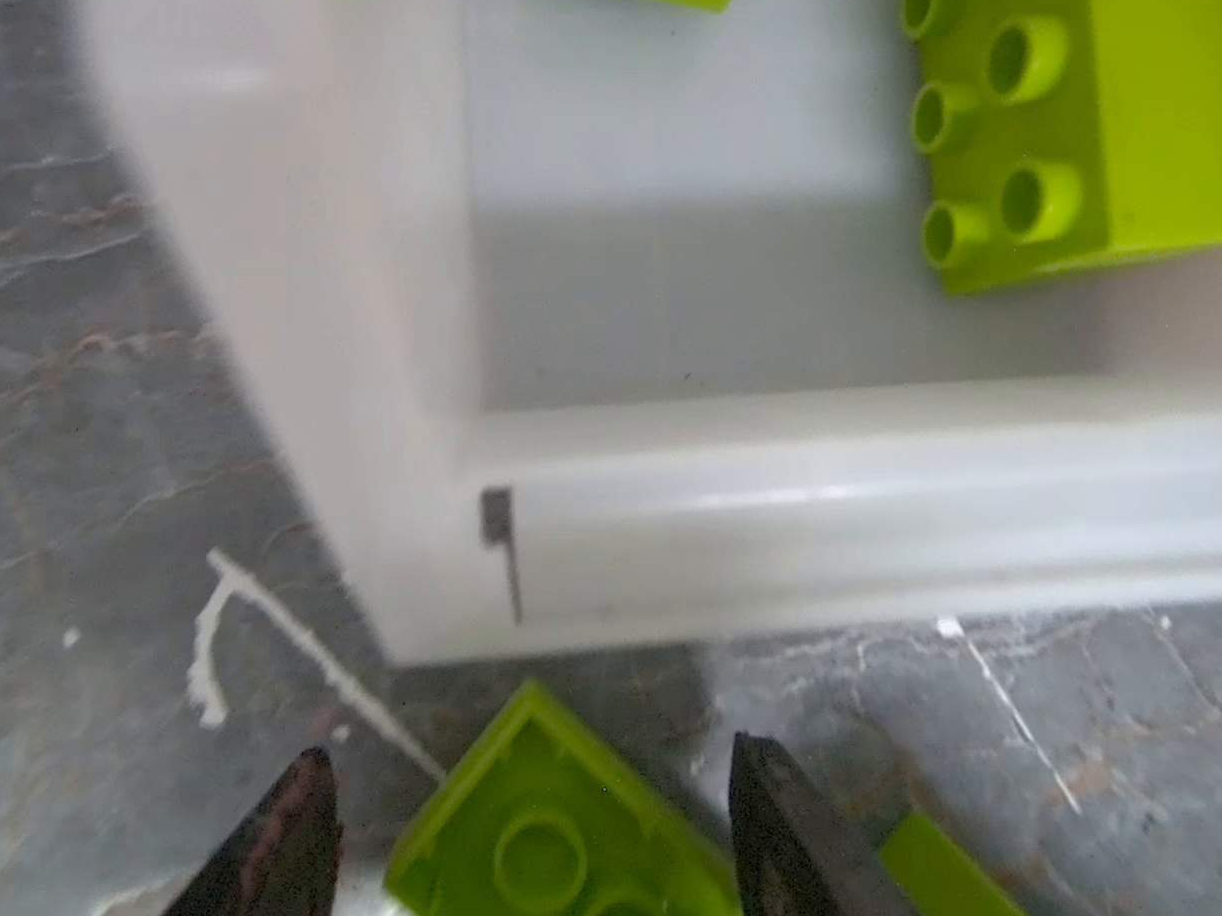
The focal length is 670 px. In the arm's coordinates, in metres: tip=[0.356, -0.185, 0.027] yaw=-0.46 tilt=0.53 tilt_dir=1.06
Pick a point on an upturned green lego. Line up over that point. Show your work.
Upturned green lego: at (579, 881)
Where the gripper would land: (536, 801)
Gap right in the image ≈ 0.006 m
Gap up in the image ≈ -0.010 m
Image right, in the arm's axes = (cos(yaw), sin(yaw)) = (cos(-0.46), sin(-0.46)) = (0.896, -0.444)
Image up, in the arm's axes = (-sin(yaw), cos(yaw)) = (0.444, 0.896)
Move = gap right × image right + gap up × image up = 0.006 × (0.896, -0.444) + (-0.010) × (0.444, 0.896) = (0.001, -0.012) m
New position = tip + move = (0.356, -0.185) + (0.001, -0.012) = (0.357, -0.197) m
Distance to move = √(0.001² + (-0.012)²) = 0.012 m
Lined up to begin with (within 0.02 m)? 0.012 < 0.02, so yes
